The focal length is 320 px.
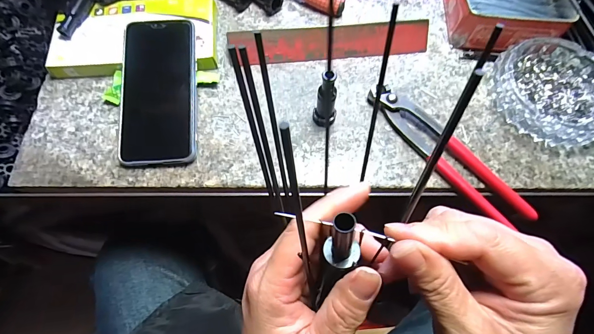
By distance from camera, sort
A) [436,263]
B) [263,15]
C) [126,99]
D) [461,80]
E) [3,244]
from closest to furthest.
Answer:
[436,263], [126,99], [461,80], [263,15], [3,244]

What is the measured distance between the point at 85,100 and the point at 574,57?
0.545 metres

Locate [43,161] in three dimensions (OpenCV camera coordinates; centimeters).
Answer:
(-25.5, -0.5, 31.8)

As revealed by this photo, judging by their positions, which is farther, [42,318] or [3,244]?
[42,318]

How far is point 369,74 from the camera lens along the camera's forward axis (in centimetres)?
36.6

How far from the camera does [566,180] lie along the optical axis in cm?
32.1

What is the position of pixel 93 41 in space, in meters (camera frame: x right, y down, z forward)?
(-0.229, -0.141, 0.356)

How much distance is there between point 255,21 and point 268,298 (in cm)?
34.4

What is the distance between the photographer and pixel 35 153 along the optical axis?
322mm

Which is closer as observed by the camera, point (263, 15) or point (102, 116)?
point (102, 116)

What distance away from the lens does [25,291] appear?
0.945 meters

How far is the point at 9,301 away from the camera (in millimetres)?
932

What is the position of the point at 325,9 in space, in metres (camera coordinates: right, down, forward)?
(0.035, -0.194, 0.390)

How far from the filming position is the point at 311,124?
0.339 metres

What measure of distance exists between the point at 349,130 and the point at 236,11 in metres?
0.214

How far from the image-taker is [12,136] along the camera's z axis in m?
0.340

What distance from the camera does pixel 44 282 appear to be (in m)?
0.971

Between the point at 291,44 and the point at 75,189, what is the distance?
0.890 ft

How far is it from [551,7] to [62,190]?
578mm

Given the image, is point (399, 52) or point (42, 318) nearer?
point (399, 52)

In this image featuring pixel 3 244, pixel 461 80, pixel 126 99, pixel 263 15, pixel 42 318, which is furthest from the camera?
pixel 42 318

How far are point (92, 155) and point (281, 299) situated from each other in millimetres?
269

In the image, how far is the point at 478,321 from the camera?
0.465ft
